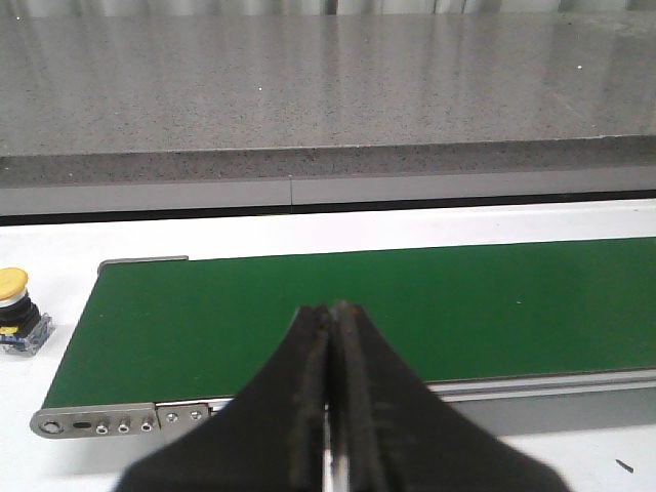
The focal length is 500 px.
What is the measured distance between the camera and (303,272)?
0.445 metres

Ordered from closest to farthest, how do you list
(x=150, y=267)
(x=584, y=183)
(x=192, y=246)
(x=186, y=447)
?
(x=186, y=447) → (x=150, y=267) → (x=192, y=246) → (x=584, y=183)

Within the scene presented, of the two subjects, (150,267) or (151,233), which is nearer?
(150,267)

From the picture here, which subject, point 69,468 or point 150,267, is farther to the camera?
point 150,267

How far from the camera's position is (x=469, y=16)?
1.079 metres

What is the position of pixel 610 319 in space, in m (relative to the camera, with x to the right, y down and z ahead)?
(0.220, 0.075, 0.395)

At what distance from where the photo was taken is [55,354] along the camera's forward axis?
1.502 feet

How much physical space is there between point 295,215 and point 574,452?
15.20 inches

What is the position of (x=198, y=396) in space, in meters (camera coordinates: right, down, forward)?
(-0.088, 0.117, 0.342)

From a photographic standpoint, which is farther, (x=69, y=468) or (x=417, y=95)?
(x=417, y=95)

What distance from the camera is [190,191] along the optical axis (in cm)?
61.9

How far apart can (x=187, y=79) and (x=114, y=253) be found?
0.322 metres

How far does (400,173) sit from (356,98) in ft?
0.496

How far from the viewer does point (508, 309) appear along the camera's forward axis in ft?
1.331

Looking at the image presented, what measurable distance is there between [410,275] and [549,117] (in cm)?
34.2

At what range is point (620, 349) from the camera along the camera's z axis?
0.370 metres

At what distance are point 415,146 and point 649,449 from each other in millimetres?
363

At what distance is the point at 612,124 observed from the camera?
2.043 feet

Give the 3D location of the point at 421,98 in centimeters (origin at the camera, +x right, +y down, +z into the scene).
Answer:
(12.9, -17.3, 70.0)

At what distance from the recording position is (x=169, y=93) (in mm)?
718

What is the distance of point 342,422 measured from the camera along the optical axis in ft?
0.273

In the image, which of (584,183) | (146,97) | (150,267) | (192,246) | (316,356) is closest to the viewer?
(316,356)

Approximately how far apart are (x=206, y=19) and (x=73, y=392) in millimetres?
908
